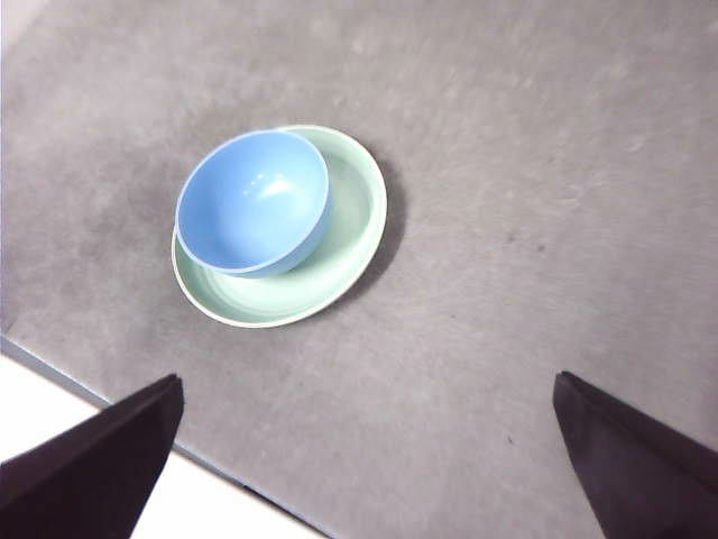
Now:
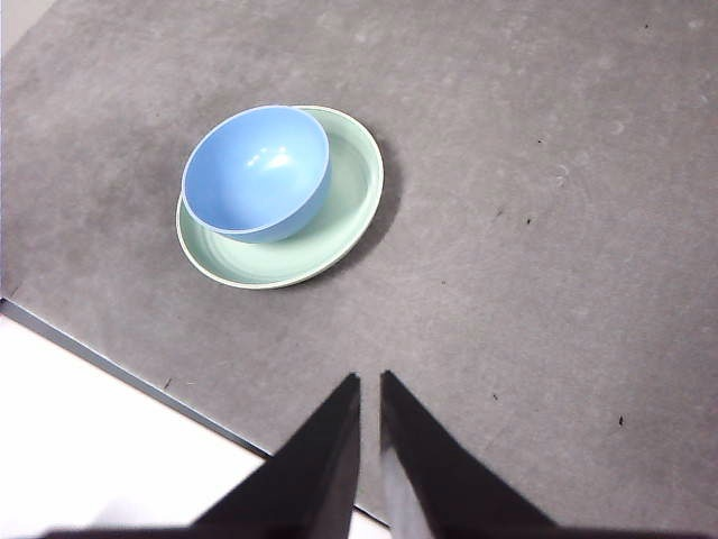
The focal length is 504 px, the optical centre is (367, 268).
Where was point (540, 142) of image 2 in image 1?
[551, 160]
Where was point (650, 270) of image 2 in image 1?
[672, 301]
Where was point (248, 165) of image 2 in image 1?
[245, 192]
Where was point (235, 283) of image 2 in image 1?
[234, 322]
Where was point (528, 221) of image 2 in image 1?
[541, 248]
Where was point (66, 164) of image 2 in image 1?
[57, 189]
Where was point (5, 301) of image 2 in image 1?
[1, 338]
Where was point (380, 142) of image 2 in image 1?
[382, 162]
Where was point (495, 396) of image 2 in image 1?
[510, 441]
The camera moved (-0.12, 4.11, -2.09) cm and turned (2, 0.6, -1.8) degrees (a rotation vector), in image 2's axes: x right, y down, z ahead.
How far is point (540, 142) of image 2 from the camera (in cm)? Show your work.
Match in image 1: (551, 160)
Lens distortion: small
Corrected for the turn = (551, 160) rotated by (-2, -0.6, 1.8) degrees = (547, 184)
Shift in y = 184 − 142 = 42 px
Pixels from centre = 184 − 268 = -84 px
Depth = (focal length × move down − pixels from centre × move ahead) / shift = (504 × 4.11 − (-84) × (-2.09)) / 42 = (2071.44 − 175.56) / 42 = 1895.88 / 42 = 45.1 cm
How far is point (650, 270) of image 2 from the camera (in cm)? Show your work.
Match in image 1: (672, 301)
Lens distortion: small
Corrected for the turn = (672, 301) rotated by (-2, -0.6, 1.8) degrees = (664, 328)
Shift in y = 328 − 270 = 58 px
Pixels from centre = 328 − 268 = 60 px
Depth = (focal length × move down − pixels from centre × move ahead) / shift = (504 × 4.11 − 60 × (-2.09)) / 58 = (2071.44 − (-125.4)) / 58 = 2196.84 / 58 = 37.9 cm
